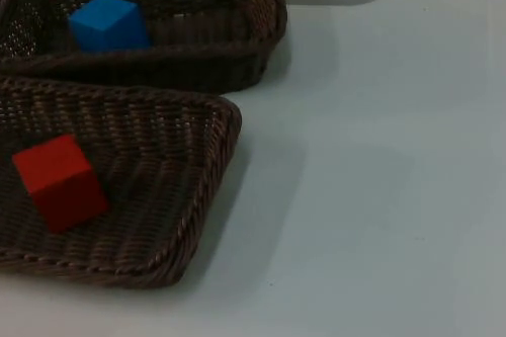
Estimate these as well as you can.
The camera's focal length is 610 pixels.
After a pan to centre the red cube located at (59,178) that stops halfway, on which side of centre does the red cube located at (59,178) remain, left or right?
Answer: Left
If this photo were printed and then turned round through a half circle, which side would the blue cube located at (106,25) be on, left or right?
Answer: Right
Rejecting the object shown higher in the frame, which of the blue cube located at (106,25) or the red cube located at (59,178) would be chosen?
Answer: The red cube
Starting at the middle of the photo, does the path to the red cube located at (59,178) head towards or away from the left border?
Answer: Towards
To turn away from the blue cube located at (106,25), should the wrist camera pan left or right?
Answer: Right
